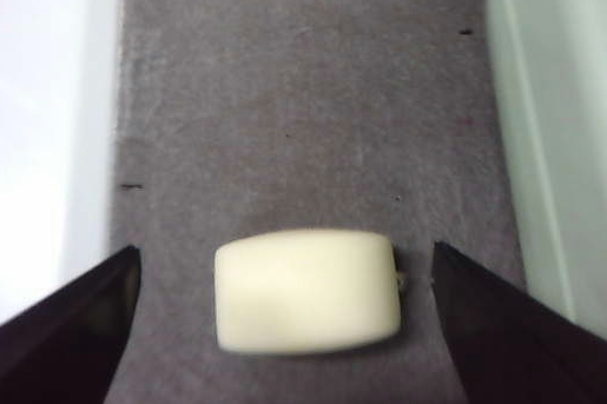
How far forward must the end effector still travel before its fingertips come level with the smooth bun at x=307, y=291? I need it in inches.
1.2 inches.
